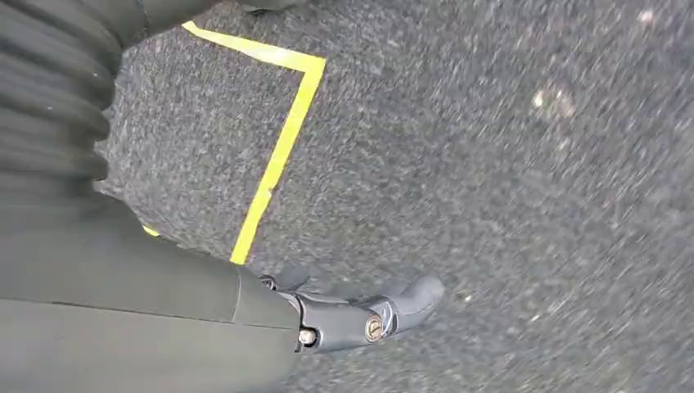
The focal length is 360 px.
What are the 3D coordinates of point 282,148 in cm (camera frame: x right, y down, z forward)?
(-14.6, -11.3, 79.5)

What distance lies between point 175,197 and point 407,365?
2.384 feet

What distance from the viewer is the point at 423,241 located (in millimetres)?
787

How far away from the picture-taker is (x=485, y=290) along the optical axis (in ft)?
2.591

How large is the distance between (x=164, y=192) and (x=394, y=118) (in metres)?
0.613

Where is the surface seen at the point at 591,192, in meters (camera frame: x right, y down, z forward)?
(0.475, -0.012, 0.685)

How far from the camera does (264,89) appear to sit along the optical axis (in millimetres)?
768

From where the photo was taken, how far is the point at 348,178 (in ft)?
2.565

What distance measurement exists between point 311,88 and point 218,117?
0.233 meters

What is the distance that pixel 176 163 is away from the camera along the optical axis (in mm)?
870

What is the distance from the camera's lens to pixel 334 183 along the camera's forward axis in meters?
0.792

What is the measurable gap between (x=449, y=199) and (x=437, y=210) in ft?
0.113

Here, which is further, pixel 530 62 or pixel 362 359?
pixel 362 359

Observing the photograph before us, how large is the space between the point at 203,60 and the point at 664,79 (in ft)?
2.934

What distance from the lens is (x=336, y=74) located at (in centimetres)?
72.5

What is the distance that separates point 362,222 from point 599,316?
0.548 meters

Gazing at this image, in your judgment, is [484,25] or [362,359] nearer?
[484,25]

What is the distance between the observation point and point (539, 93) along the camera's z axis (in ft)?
2.153

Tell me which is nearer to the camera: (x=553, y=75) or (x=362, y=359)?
(x=553, y=75)

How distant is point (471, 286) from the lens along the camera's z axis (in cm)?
79.4

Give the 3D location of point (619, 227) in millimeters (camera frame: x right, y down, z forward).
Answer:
(538, 56, 693)
